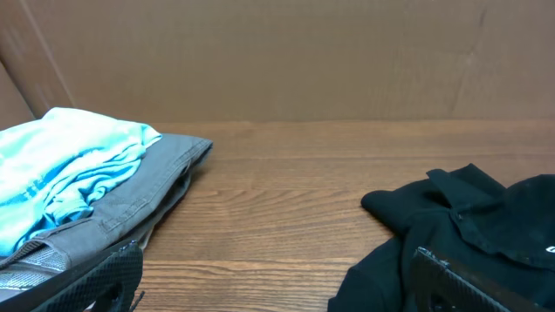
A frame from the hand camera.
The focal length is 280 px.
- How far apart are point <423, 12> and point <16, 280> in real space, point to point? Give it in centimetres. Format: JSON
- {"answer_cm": 65.0}
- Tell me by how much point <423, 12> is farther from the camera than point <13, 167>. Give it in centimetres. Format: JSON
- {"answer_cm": 21.1}
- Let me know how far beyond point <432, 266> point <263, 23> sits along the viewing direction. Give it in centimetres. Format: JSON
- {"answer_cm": 43.2}
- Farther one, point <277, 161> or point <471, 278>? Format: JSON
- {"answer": "point <277, 161>"}
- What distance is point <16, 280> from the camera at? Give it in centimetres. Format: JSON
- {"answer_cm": 22.0}
